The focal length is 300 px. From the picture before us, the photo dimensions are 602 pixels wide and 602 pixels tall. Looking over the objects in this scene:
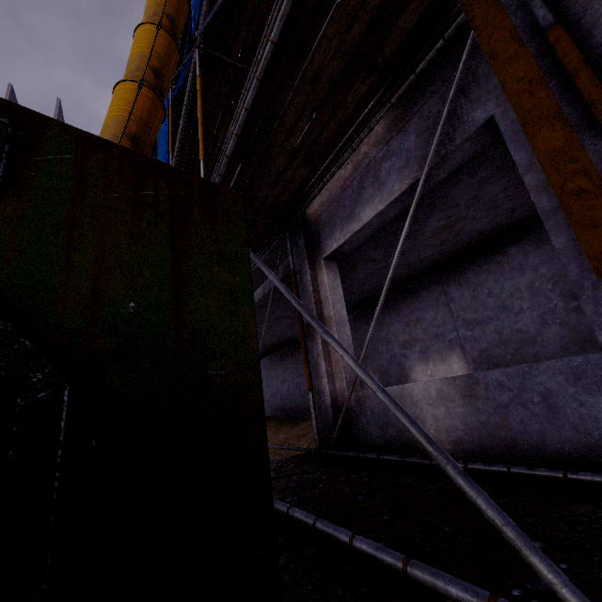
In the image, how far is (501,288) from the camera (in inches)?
251

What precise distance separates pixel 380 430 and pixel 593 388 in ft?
7.38

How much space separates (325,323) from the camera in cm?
496

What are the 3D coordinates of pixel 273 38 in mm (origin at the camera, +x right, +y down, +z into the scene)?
(-246, -2332, 2670)

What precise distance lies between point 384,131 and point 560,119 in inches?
143

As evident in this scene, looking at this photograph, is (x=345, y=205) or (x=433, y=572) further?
(x=345, y=205)

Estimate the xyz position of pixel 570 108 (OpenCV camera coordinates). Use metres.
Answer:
(1.94, -1.38, 2.17)

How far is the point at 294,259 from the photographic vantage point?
566 cm

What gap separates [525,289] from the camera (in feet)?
19.7

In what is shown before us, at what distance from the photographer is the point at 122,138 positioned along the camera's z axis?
2.69m

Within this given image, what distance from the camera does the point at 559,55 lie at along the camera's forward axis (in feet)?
6.82

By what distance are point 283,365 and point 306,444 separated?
20.7 feet

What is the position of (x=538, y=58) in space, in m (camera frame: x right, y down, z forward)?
(1.86, -1.89, 2.35)

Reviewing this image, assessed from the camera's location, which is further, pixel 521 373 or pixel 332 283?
pixel 332 283

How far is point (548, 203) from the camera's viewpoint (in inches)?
93.7

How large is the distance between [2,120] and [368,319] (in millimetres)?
9600

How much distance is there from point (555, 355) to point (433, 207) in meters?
3.61

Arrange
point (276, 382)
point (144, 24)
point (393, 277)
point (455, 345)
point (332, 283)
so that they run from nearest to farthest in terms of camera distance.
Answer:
point (144, 24) < point (332, 283) < point (455, 345) < point (393, 277) < point (276, 382)

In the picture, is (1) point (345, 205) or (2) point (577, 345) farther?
(2) point (577, 345)

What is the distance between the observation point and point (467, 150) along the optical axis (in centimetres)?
317

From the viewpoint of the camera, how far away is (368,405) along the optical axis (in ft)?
13.2

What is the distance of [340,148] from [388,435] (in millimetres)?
3891

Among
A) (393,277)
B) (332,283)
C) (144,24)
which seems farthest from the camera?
(393,277)
